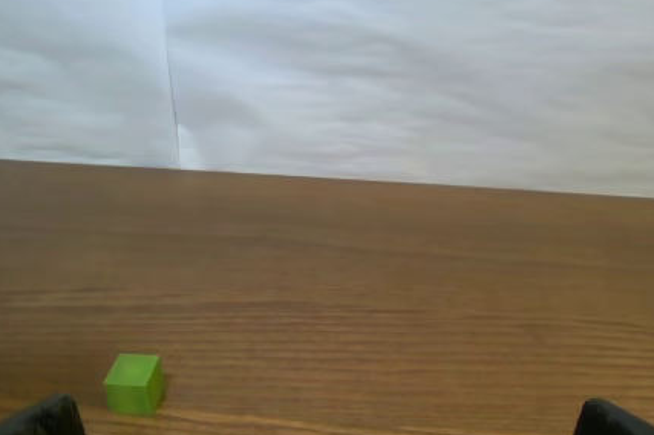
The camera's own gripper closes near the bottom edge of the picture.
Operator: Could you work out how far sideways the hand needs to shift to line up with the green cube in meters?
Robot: 0.117 m to the left.
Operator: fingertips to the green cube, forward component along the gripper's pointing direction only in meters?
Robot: Approx. 0.157 m.
